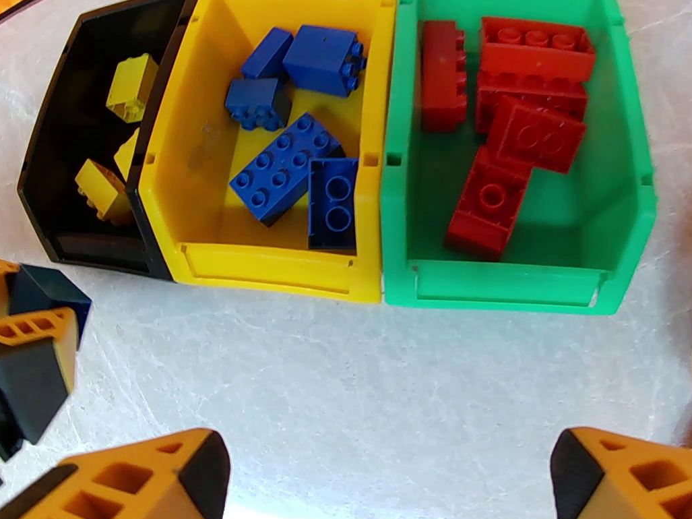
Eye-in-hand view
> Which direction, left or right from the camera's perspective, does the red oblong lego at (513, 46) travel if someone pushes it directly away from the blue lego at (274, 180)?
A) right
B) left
A) right
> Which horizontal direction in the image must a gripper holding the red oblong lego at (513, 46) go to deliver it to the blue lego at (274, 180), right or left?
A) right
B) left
B) left
